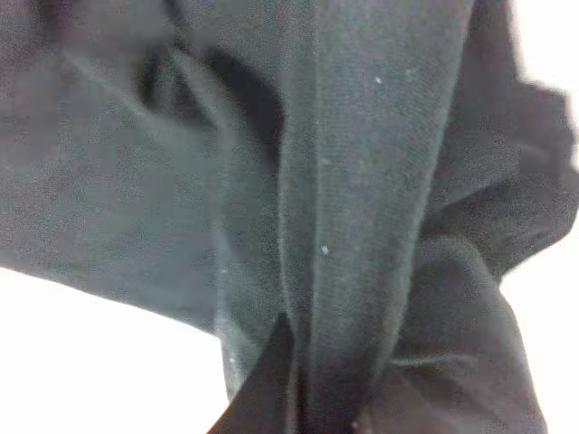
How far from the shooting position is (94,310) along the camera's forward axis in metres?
0.300

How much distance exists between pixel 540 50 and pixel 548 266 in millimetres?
98

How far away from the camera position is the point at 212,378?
0.938 feet

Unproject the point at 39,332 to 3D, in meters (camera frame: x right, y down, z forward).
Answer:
(-0.138, 0.066, 0.308)

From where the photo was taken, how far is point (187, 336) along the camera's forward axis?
289mm

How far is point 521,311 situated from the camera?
25.5cm

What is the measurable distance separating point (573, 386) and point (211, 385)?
0.566ft

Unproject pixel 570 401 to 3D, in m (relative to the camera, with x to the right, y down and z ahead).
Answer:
(0.127, 0.085, 0.250)

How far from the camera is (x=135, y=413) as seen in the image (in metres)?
0.296

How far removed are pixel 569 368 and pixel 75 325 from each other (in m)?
0.249

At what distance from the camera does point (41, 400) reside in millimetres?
307

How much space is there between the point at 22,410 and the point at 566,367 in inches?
11.14

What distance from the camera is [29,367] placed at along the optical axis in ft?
1.016

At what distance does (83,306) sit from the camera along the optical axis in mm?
302

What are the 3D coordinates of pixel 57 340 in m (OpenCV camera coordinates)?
(-0.127, 0.070, 0.306)

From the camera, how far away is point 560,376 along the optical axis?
0.251m
